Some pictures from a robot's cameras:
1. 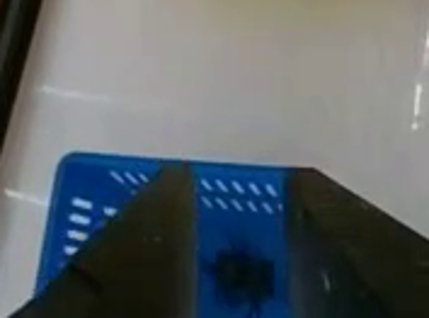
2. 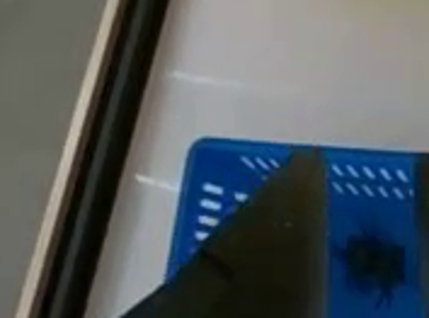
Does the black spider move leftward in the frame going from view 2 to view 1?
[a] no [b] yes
[b] yes
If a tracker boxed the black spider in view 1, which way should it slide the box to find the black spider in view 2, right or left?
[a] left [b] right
[b] right
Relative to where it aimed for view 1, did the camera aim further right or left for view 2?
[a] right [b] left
[b] left
